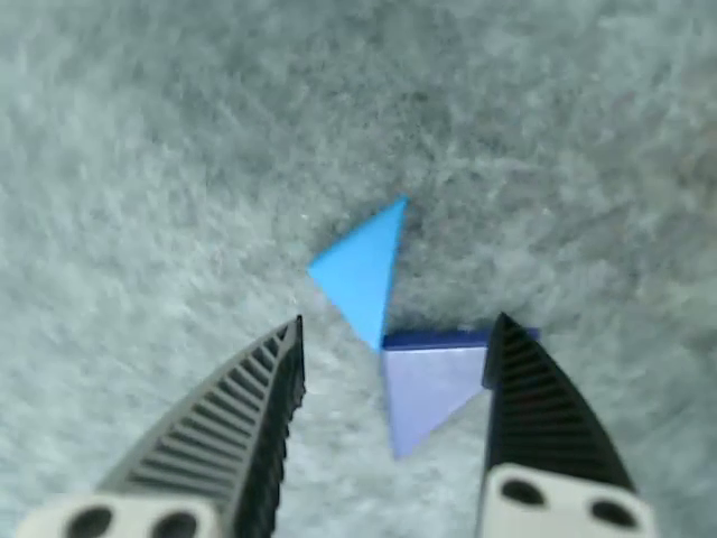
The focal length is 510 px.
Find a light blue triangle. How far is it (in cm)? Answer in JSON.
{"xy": [354, 271], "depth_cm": 14.1}
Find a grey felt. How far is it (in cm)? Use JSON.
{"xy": [195, 145], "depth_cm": 13.9}
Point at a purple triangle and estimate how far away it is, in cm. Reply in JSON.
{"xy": [434, 381], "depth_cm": 15.9}
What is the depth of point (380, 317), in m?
0.145
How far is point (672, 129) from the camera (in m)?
0.134
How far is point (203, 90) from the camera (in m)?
0.134
